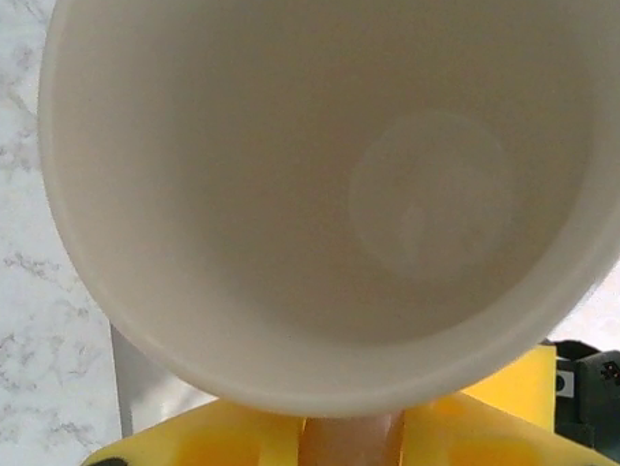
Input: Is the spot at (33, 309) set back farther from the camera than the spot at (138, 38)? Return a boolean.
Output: true
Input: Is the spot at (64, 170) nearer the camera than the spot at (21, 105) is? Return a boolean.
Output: true
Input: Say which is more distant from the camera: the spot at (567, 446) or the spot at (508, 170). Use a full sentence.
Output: Of the spot at (567, 446) and the spot at (508, 170), the one sitting further away is the spot at (508, 170).
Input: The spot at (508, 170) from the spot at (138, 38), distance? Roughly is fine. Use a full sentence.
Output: Going straight from the spot at (508, 170) to the spot at (138, 38) covers 0.07 m.
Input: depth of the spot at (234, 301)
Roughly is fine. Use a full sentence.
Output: The distance from the camera to the spot at (234, 301) is 0.08 m.
